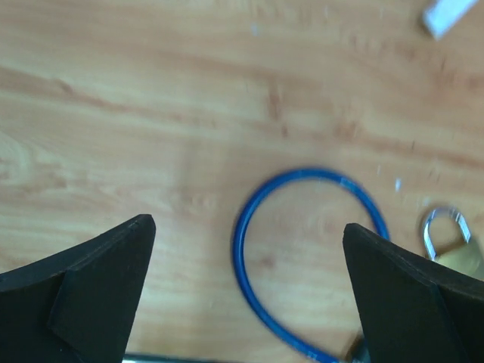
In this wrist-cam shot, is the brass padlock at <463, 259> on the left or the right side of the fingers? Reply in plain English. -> From the hand's current position, the brass padlock at <463, 259> is to the right.
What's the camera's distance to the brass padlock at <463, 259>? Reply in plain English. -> In camera coordinates, the brass padlock at <463, 259> has a depth of 371 mm.
